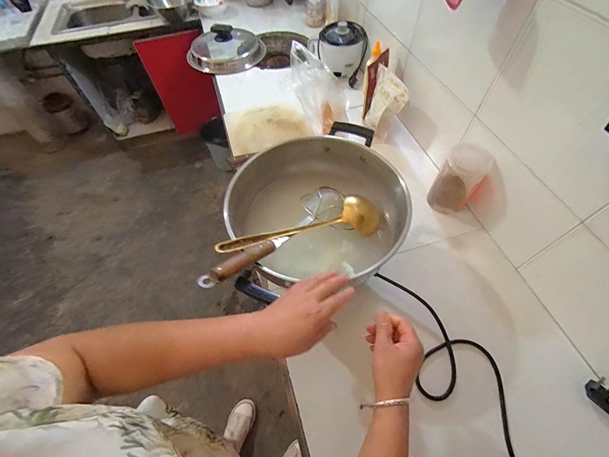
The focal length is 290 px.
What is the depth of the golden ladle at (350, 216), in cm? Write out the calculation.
Edge pixels: (215, 245), (380, 225)
Actual size ≈ 32.4 cm
Size in the image = √((380 - 215)² + (245 - 225)²) = 166 px
Depth = focal length × actual size / size in the image = 290 × 32.4 / 166 = 56.6 cm
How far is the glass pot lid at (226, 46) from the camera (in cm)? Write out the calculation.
Edge pixels: (188, 50), (266, 50)
Actual size ≈ 34.7 cm
Size in the image = 266 - 188 = 78 px
Depth = focal length × actual size / size in the image = 290 × 34.7 / 78 = 129.0 cm
